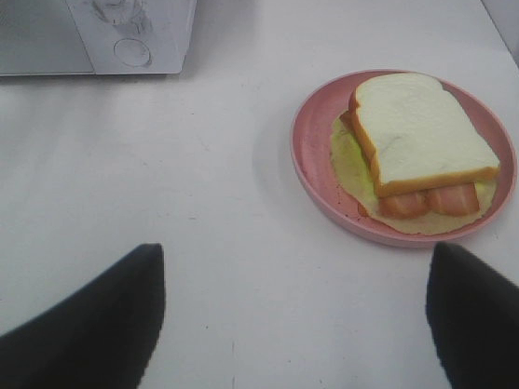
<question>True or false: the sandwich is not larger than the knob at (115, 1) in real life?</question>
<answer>false</answer>
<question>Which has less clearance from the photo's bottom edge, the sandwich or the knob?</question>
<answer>the sandwich</answer>
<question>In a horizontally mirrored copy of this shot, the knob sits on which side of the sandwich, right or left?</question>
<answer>right</answer>
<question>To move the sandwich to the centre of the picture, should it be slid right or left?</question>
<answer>left</answer>
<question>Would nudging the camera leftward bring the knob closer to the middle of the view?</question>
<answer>yes</answer>
